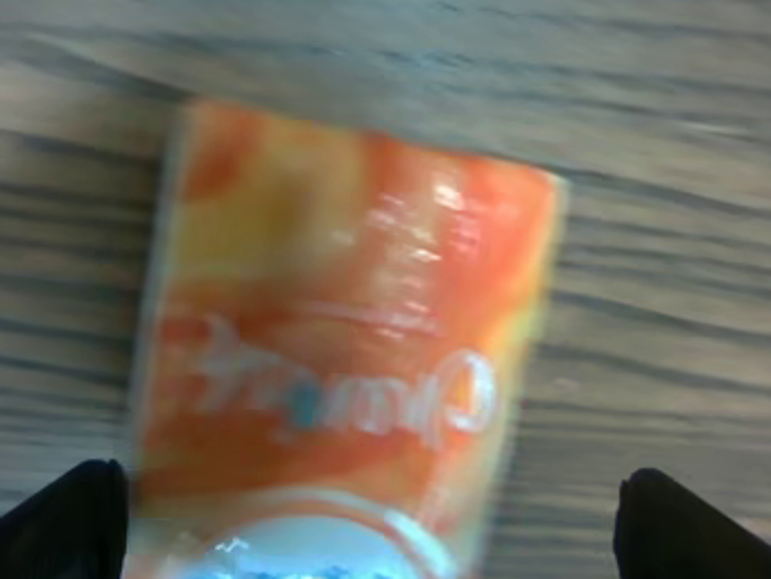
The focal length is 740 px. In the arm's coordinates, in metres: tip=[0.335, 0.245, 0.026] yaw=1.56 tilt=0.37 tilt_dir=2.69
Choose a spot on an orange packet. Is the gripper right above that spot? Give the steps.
Orange packet: at (347, 304)
Where the gripper would land: (374, 499)
Error right in the image ≈ -0.004 m
Error up in the image ≈ 0.026 m
Image right, in the arm's axes = (cos(yaw), sin(yaw)) = (cos(1.56), sin(1.56)) = (0.011, 1.000)
Image up, in the arm's axes = (-sin(yaw), cos(yaw)) = (-1.000, 0.011)
Move = error right × image right + error up × image up = -0.004 × (0.011, 1.000) + 0.026 × (-1.000, 0.011) = (-0.026, -0.004) m
New position = tip + move = (0.335, 0.245) + (-0.026, -0.004) = (0.309, 0.241) m
Length of the move = √((-0.026)² + (-0.004)²) = 0.026 m
Lined up (within 0.02 m)? 0.026 ≥ 0.02, so no
